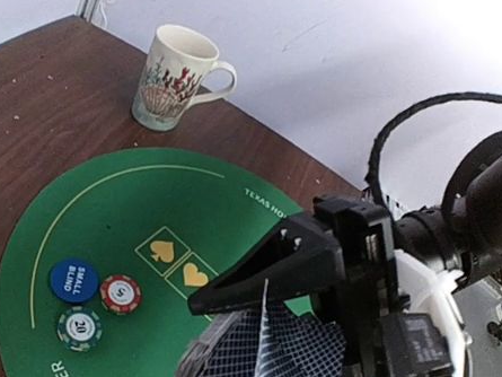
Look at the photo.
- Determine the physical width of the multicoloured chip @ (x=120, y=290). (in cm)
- Maybe 4.0 cm.
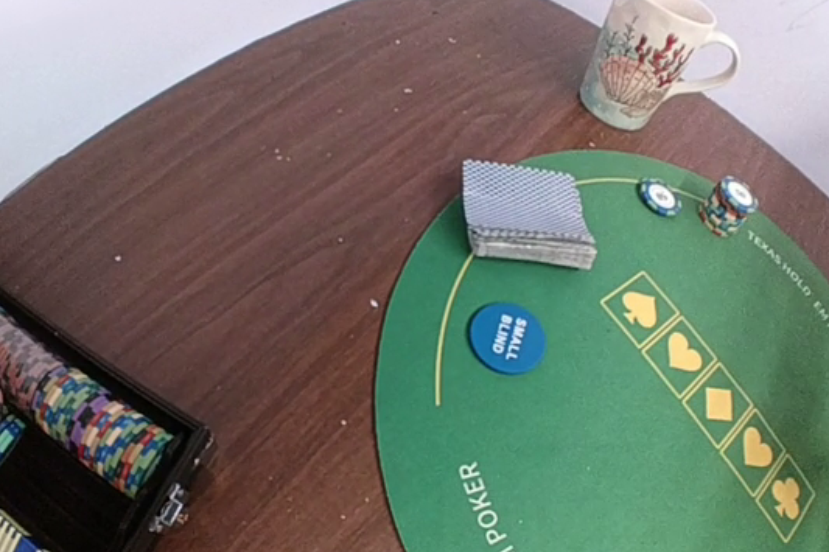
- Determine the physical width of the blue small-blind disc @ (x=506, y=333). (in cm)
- Maybe 4.9 cm.
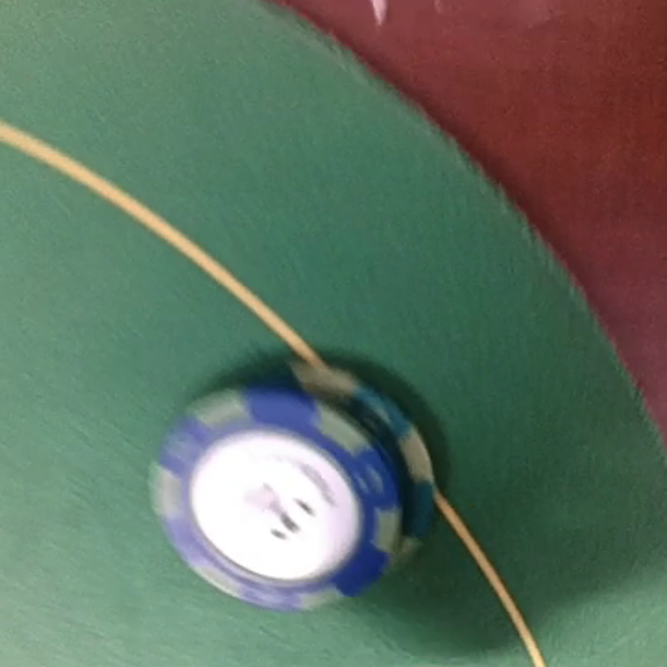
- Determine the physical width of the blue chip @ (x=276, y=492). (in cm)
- Maybe 4.0 cm.
